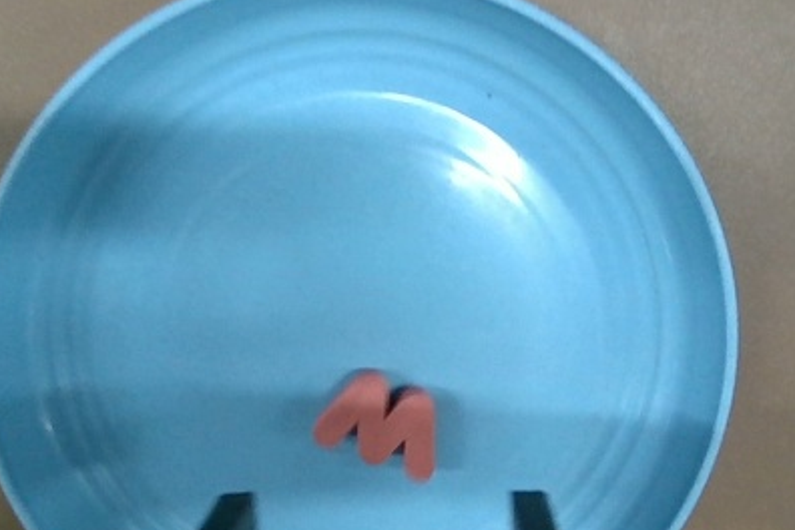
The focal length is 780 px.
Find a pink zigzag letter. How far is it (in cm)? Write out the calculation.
Position in the image: (360, 410)
Edges: (332, 402), (433, 439)
Size in the image = √((433 − 332)² + (439 − 402)²) = 108 px
True size ≈ 3.0 cm
Distance from the camera = focal length × true size ÷ size in the image = 780 × 3.0 ÷ 108 = 21.7 cm
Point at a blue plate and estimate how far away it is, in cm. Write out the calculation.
Position in the image: (330, 169)
Edges: (28, 136), (683, 520)
Size in the image = √((683 − 28)² + (520 − 136)²) = 759 px
True size ≈ 19.5 cm
Distance from the camera = focal length × true size ÷ size in the image = 780 × 19.5 ÷ 759 = 20.0 cm
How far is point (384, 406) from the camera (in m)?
0.217
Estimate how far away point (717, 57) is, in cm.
21.7
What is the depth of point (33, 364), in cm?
20.5
